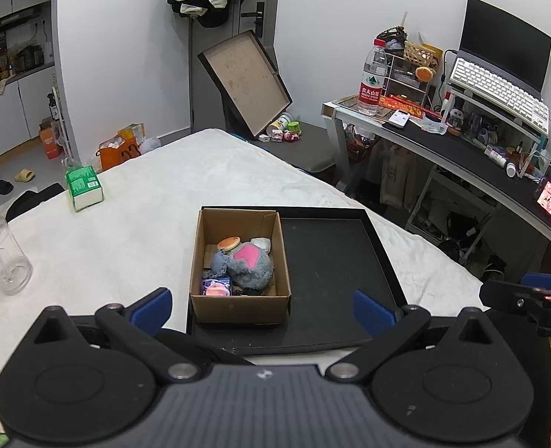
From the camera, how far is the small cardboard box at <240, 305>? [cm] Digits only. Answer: 37.3
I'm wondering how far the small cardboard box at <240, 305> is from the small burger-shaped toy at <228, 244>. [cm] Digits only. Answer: 14.4
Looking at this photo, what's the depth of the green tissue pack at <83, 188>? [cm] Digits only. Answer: 58.9
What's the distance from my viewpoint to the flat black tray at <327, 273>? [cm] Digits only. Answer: 52.0
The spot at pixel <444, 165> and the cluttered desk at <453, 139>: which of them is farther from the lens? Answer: cluttered desk at <453, 139>
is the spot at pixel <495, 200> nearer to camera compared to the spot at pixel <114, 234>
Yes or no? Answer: no
